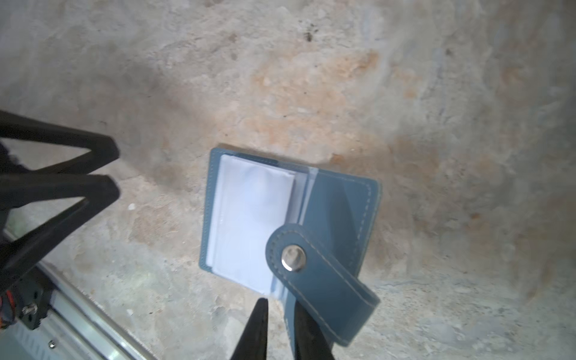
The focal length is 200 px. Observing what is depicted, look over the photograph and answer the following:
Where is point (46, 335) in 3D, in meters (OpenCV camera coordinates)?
(-0.299, 0.170, 0.260)

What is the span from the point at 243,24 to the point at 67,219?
0.553ft

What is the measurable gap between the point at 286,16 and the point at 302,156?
0.097 metres

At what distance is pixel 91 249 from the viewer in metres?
0.231

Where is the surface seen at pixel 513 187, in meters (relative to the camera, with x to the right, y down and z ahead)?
(0.144, -0.004, 0.123)

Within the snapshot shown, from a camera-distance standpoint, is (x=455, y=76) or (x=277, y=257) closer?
(x=277, y=257)

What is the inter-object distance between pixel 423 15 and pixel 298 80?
0.084 m

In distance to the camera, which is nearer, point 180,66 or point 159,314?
point 180,66

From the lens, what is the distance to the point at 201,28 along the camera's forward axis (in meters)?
0.167

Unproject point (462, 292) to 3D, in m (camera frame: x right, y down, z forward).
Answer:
(0.125, 0.062, 0.136)

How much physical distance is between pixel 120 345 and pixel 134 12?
0.323m

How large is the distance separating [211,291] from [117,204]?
133 mm

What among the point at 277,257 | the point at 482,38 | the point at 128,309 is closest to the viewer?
the point at 277,257

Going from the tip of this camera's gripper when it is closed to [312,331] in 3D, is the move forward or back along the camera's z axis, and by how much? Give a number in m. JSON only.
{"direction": "back", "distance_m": 0.023}

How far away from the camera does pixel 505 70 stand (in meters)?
0.119

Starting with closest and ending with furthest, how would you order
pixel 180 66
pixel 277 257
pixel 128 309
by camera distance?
pixel 277 257, pixel 180 66, pixel 128 309

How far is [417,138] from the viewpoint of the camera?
134mm

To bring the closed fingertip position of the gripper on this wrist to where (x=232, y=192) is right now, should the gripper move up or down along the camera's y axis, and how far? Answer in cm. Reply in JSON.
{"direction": "up", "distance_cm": 5.1}

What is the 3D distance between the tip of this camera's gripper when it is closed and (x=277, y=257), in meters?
0.025

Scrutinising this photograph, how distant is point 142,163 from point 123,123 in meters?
0.042

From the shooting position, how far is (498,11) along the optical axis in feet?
0.385

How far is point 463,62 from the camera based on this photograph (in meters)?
0.124

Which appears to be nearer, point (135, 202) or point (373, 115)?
point (373, 115)

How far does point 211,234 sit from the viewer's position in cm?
17.6

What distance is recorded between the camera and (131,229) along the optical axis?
0.210 metres

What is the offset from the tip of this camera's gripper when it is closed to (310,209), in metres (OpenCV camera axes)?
(0.025, -0.040, 0.052)

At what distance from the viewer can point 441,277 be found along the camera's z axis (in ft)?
0.455
